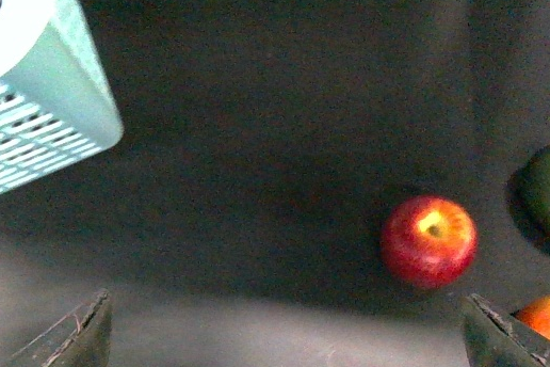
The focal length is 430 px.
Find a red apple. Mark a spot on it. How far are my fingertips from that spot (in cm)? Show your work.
Where the fingertips would meet: pixel (285, 308), depth ~ 10.0 cm
Red apple: pixel (427, 242), depth ~ 36.8 cm
Ahead = object depth - fingertip depth = 36.8 - 10.0 = 26.8 cm
Right of the fingertips ~ 14.5 cm
Down from the fingertips ~ 0.3 cm
Total distance = sqrt(ahead**2 + right**2 + down**2) = sqrt(26.8**2 + 14.5**2 + 0.3**2) = 30.5 cm
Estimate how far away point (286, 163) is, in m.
0.480
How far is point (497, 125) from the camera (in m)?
0.469
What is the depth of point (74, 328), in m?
0.082
